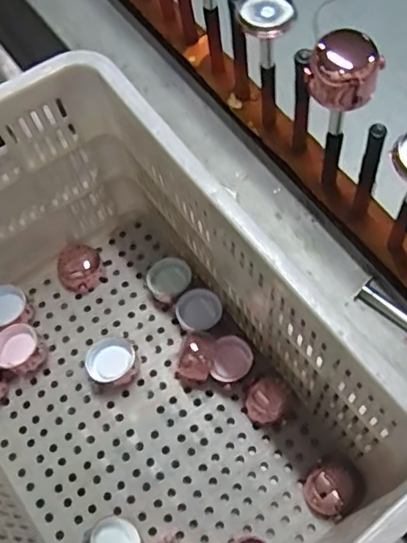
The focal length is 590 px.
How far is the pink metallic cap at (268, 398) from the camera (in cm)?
73.8
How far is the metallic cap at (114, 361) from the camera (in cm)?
73.6
